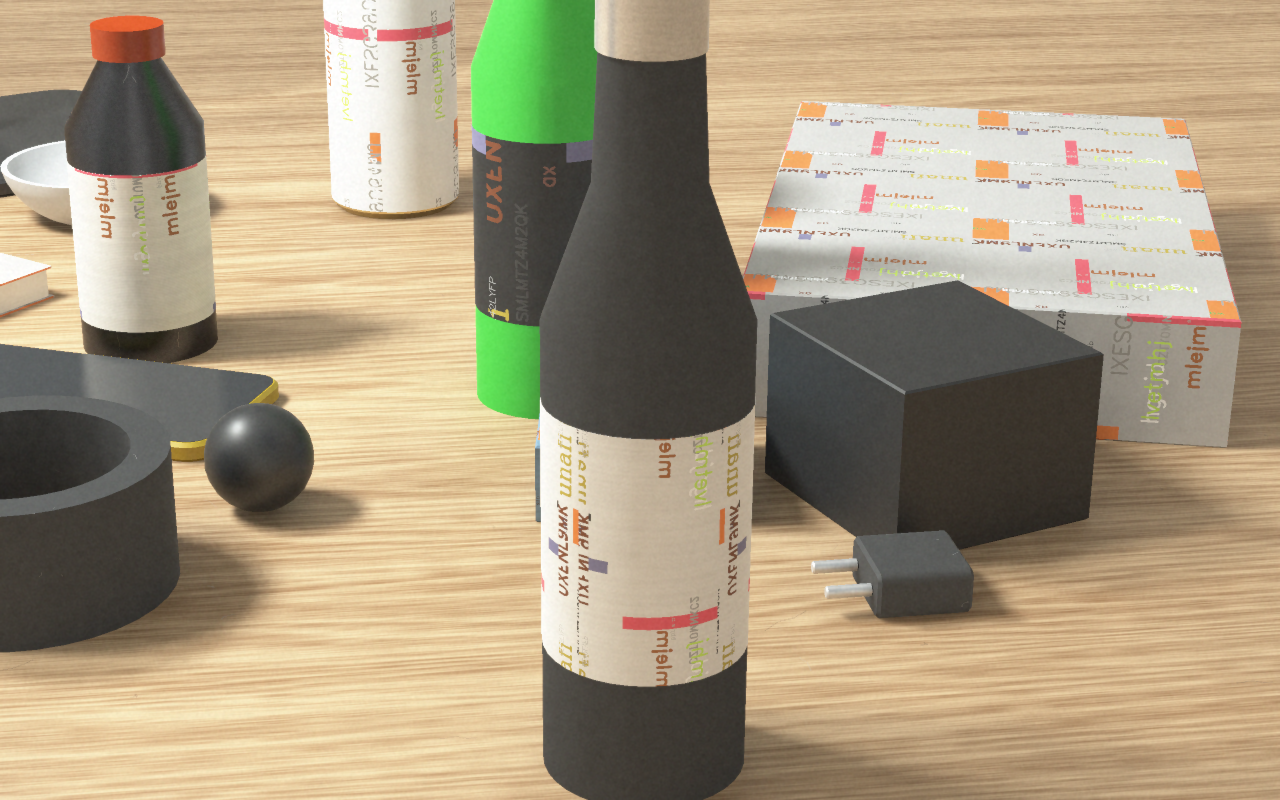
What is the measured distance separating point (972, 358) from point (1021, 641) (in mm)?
110

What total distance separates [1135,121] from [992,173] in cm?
12.8

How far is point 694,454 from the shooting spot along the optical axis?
24.10 inches

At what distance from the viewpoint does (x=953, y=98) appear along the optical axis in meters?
1.401

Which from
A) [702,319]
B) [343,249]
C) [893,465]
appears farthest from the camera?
[343,249]

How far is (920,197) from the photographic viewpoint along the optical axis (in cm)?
102.3

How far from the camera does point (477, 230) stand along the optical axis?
0.908 meters

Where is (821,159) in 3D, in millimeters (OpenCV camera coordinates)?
(86, -114, 1078)

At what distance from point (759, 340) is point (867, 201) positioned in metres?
0.136

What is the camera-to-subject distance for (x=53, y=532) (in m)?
0.723

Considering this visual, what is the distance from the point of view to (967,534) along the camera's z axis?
0.809 meters

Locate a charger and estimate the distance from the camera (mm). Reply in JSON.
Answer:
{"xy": [904, 574], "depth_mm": 755}

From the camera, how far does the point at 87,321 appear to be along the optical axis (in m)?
0.974

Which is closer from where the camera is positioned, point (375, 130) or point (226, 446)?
point (226, 446)

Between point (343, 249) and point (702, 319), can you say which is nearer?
point (702, 319)

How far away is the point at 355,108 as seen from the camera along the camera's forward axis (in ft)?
3.744

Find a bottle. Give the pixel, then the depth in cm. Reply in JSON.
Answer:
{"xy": [140, 202], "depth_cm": 94.3}

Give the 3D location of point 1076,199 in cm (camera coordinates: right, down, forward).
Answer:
(19.6, -9.0, 102.2)

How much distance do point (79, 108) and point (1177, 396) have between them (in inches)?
18.19
